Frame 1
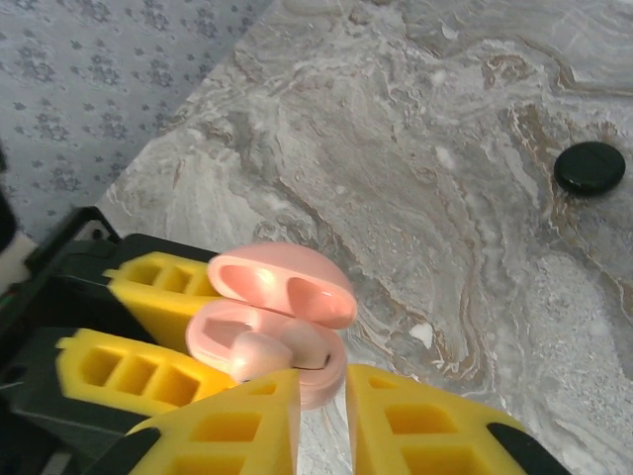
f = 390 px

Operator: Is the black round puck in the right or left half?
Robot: Right
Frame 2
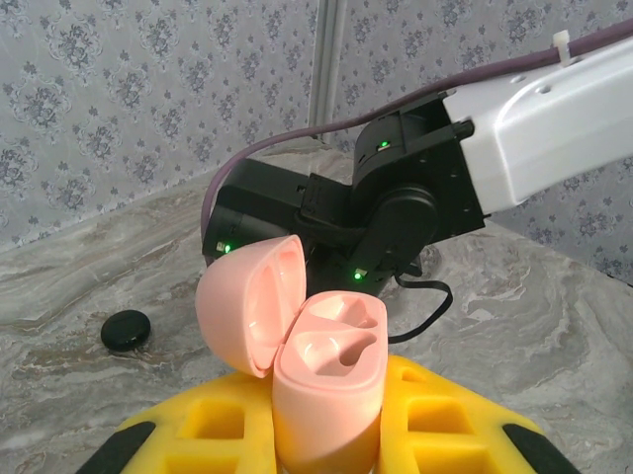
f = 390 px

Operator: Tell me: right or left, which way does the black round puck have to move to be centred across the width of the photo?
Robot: Right
